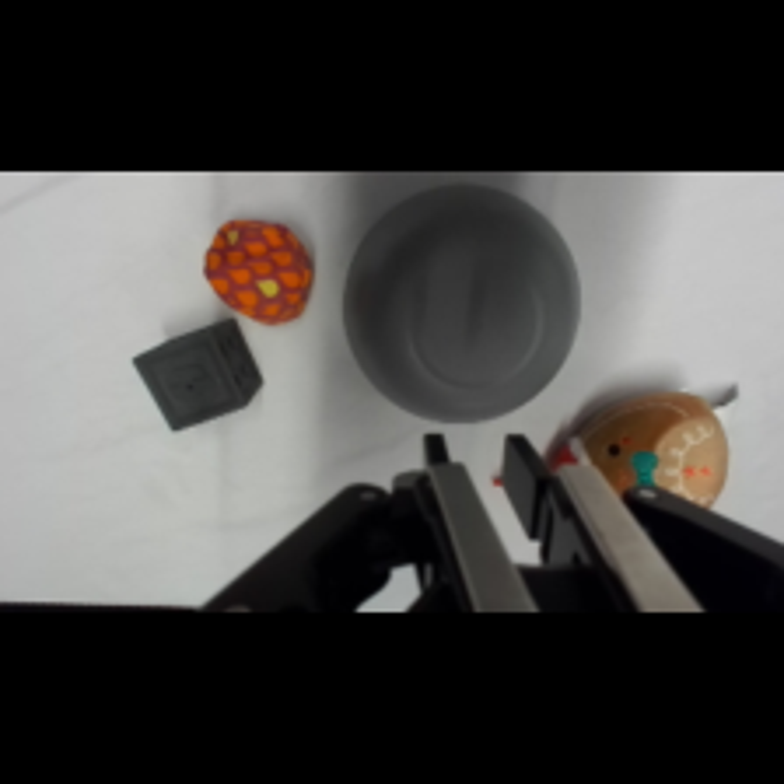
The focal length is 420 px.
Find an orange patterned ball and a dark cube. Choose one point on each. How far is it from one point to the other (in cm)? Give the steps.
Orange patterned ball: at (260, 271), depth ≈ 26.7 cm
Dark cube: at (197, 372), depth ≈ 28.1 cm
Gap in the image plane ≈ 7.8 cm
Depth gap = 28.1 - 26.7 = 1.4 cm
Distance = √(gap in the image plane² + depth gap²) = √(7.8² + 1.4²) = 7.9 cm
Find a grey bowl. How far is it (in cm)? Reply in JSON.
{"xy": [460, 302], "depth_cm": 26.2}
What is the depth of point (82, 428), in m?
0.339
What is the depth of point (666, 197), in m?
0.308
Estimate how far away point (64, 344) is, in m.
0.317
